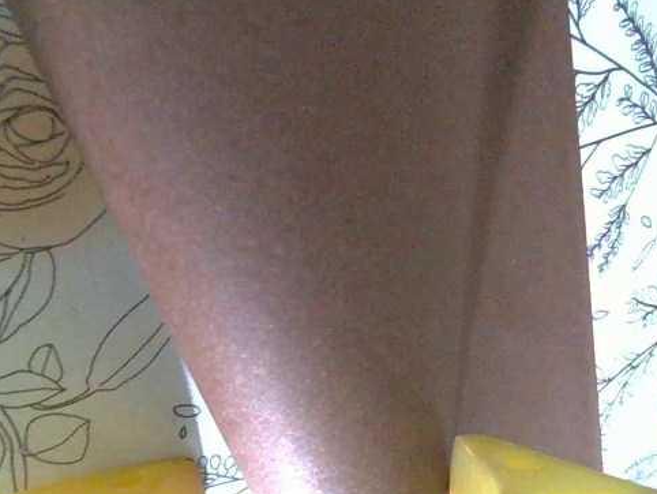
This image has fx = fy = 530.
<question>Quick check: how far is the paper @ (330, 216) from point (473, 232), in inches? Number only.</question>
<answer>1.2</answer>
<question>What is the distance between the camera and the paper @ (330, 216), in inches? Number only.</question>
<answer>3.2</answer>
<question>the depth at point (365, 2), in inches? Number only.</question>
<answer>3.0</answer>
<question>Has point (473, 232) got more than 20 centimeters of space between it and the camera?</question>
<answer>no</answer>
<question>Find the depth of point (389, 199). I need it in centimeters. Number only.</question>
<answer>8.5</answer>
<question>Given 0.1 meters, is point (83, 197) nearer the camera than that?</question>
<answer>yes</answer>
